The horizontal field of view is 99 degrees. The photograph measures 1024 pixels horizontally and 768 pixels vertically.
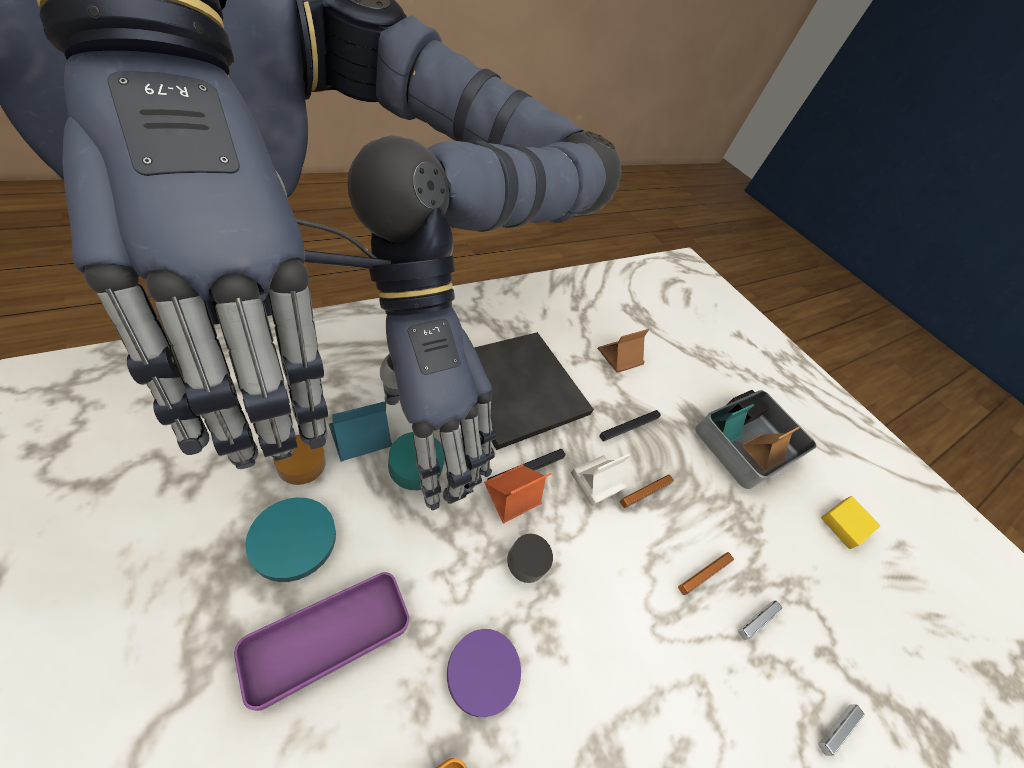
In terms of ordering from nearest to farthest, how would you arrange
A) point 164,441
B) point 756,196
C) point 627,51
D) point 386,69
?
point 164,441 → point 386,69 → point 627,51 → point 756,196

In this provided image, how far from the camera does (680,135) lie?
3.531 metres

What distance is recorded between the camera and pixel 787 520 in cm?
53.7

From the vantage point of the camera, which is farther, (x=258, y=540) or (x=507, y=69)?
(x=507, y=69)

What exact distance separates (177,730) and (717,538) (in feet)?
1.651

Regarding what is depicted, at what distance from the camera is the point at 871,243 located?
10.237 feet

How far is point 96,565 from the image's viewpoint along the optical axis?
0.346 metres

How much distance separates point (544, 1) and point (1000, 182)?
278.2 centimetres

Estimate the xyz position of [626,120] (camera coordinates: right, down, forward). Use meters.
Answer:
(0.816, -1.879, 3.149)

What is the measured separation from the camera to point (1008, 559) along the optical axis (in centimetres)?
58.6

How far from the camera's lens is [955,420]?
2408 mm

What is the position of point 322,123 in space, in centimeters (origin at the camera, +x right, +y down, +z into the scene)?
(-95.2, -130.9, 221.9)

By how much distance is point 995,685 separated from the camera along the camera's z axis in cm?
46.9

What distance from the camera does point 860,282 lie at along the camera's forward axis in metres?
3.202

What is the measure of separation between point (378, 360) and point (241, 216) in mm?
369

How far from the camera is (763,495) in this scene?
0.552 metres

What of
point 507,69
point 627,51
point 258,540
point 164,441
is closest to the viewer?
point 258,540

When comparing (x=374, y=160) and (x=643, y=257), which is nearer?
(x=374, y=160)

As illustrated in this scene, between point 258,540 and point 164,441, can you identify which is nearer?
point 258,540

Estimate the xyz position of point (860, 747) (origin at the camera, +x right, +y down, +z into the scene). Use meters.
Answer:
(0.315, 0.328, 0.399)

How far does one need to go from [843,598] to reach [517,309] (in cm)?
52.8

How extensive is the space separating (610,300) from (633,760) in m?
0.581

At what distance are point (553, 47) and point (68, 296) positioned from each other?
257.9cm
